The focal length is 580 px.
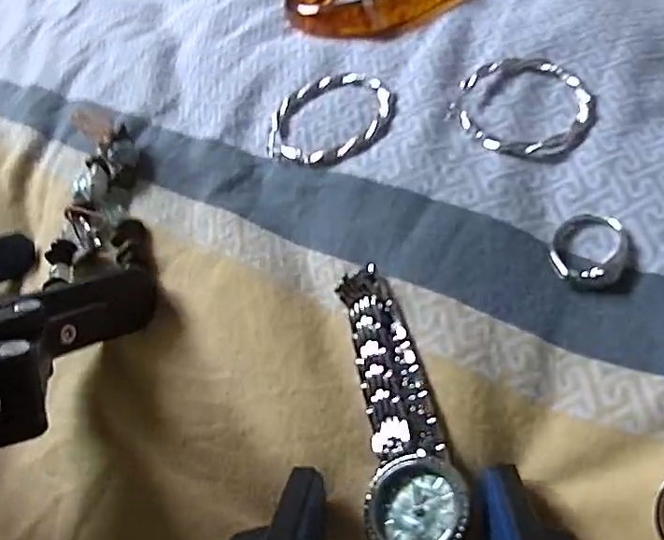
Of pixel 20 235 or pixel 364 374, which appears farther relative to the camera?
pixel 20 235

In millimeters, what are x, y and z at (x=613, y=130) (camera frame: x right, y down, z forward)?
(75, -40, 140)

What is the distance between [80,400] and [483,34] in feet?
0.56

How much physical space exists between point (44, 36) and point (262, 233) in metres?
0.28

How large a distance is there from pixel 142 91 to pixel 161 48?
0.04 m

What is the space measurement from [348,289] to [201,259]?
1.92 inches

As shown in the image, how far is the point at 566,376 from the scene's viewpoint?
10.7 centimetres

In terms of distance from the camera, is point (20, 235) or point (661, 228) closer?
point (661, 228)

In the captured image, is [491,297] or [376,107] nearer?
[491,297]

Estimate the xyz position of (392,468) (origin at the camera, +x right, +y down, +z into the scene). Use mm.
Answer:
(11, 39, 107)

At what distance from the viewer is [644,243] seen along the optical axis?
0.387 ft

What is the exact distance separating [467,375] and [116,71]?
0.750 ft

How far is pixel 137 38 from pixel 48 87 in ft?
0.18

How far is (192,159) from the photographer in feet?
0.63

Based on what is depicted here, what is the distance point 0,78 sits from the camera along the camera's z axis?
0.31 metres

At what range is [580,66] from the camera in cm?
15.9

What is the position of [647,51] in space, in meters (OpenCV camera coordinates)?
(0.098, -0.073, 0.155)

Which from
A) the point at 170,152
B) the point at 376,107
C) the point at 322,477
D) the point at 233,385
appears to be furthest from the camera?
the point at 170,152

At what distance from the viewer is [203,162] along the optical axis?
0.19 metres

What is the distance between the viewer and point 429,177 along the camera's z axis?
151 millimetres

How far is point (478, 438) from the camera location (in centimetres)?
10.7

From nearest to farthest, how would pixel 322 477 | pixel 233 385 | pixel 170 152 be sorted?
pixel 322 477 < pixel 233 385 < pixel 170 152

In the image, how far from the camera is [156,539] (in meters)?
0.11
